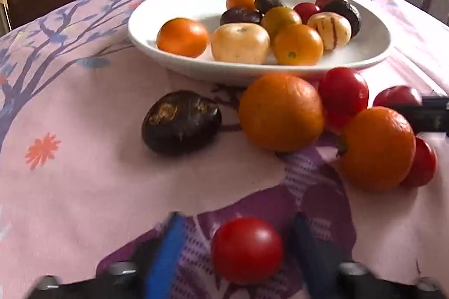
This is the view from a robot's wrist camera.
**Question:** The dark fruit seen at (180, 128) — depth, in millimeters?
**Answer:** 140 millimeters

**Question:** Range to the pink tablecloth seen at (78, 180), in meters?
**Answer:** 0.139 meters

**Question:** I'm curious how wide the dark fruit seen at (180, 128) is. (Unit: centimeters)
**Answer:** 4.1 centimeters

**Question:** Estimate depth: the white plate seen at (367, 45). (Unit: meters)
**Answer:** 0.213 meters

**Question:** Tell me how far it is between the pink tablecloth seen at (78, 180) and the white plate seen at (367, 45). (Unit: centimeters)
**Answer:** 26.4 centimeters

